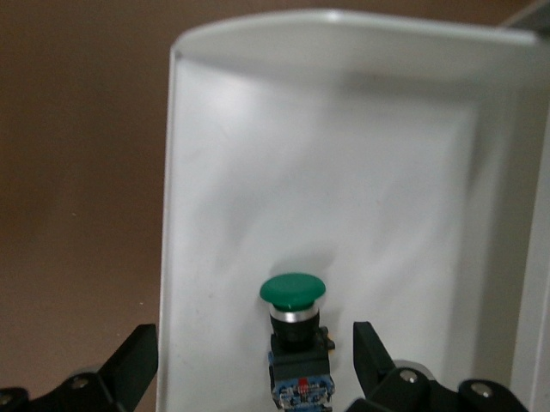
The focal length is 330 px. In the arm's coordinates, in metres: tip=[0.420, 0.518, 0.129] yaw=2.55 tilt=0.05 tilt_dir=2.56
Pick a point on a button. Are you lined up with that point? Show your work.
Button: at (292, 339)
Going straight down, the gripper lands at: (255, 296)
Gap right in the picture ≈ 0.021 m
Gap up in the picture ≈ -0.019 m
Picture right, in the arm's axes = (cos(yaw), sin(yaw)) = (cos(2.55), sin(2.55)) = (-0.830, 0.558)
Picture up, in the arm's axes = (-sin(yaw), cos(yaw)) = (-0.558, -0.830)
Move = gap right · picture right + gap up · picture up = 0.021 · (-0.830, 0.558) + (-0.019) · (-0.558, -0.830) = (-0.007, 0.027) m
Target = tip + move = (0.420, 0.518) + (-0.007, 0.027) = (0.413, 0.545) m
Length of the move = √((-0.007)² + 0.027²) = 0.028 m
Lined up (within 0.02 m)? 0.028 ≥ 0.02, so no
